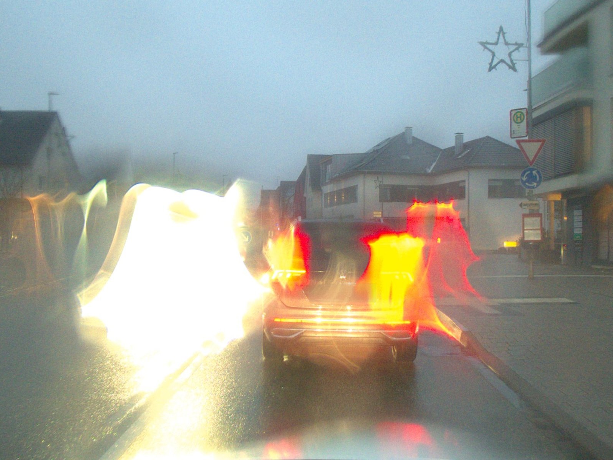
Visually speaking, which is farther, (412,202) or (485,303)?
(412,202)

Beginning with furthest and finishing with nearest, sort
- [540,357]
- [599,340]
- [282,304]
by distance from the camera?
1. [599,340]
2. [540,357]
3. [282,304]

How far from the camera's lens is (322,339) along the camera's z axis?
21.1 ft

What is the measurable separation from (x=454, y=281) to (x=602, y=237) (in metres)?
9.97

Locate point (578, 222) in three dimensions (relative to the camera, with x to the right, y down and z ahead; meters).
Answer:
(10.74, -0.30, 24.40)

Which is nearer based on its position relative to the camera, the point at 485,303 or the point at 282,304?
the point at 282,304

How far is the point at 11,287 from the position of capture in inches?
535

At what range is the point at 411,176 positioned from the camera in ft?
211

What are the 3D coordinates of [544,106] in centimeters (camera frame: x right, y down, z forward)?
(1012, -500, 2616)

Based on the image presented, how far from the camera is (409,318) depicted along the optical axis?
6.44 metres

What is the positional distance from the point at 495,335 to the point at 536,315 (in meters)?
1.80

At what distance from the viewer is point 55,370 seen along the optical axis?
6549mm

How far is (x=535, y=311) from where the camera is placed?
1030cm

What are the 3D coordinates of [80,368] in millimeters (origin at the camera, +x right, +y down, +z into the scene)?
(-2401, 1403, 6584)

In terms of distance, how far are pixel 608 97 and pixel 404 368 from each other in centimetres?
1936

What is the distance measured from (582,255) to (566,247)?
96.7 inches

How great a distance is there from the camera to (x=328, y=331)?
6.38m

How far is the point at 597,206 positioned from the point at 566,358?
18.2 meters

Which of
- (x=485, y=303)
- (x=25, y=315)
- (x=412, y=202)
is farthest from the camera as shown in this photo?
(x=412, y=202)

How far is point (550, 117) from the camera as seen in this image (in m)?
25.7

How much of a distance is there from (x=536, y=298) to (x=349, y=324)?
694 centimetres

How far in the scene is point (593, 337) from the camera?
808 centimetres
